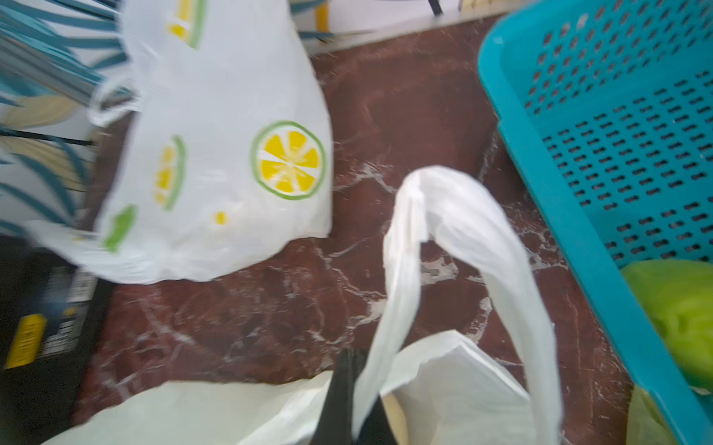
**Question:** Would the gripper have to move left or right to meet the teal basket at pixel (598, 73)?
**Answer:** right

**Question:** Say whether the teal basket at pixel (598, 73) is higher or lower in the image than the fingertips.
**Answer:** higher

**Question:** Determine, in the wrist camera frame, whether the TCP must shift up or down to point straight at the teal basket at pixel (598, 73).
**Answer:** up

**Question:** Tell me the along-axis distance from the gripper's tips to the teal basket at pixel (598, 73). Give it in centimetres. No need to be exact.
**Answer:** 18

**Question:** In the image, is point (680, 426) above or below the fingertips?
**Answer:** below

